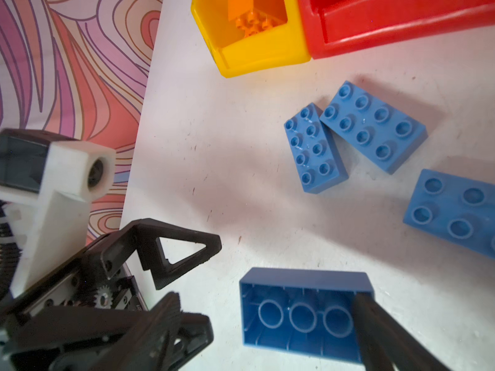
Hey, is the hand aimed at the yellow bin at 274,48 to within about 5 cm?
no
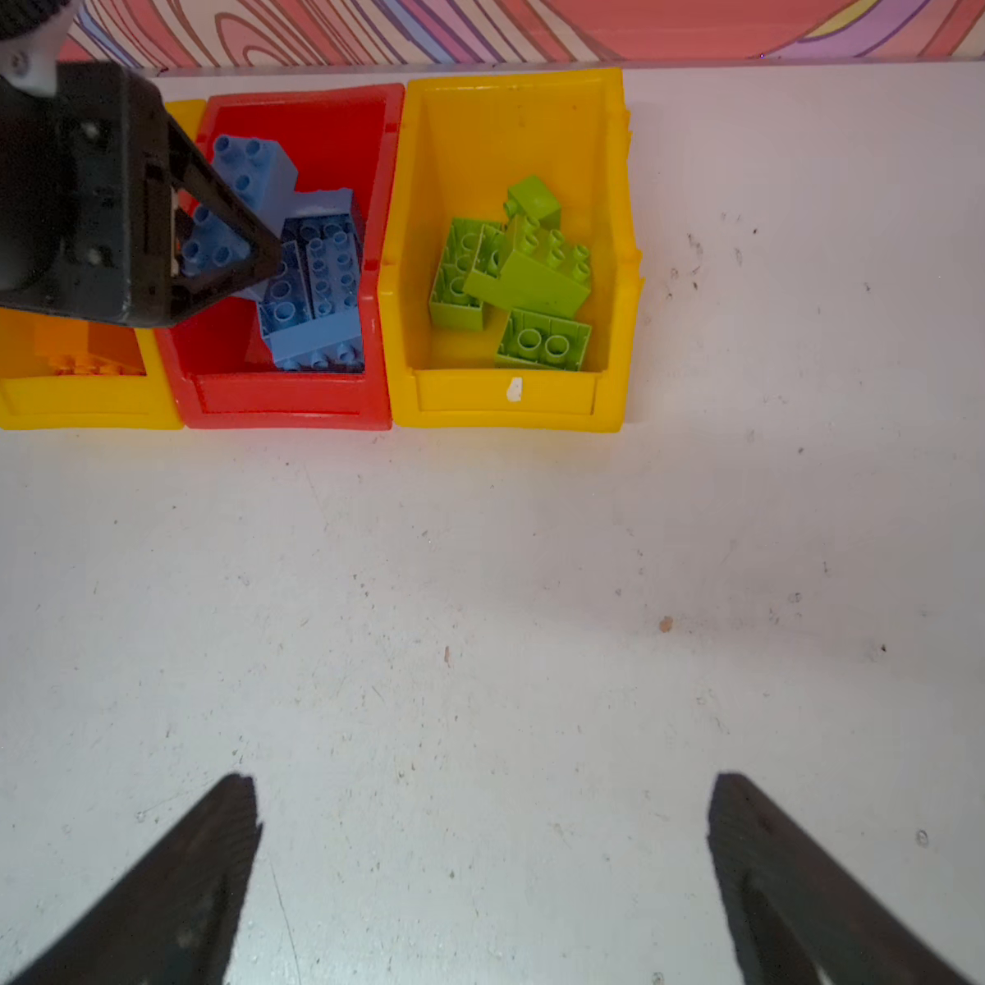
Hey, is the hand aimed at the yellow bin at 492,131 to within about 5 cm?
no
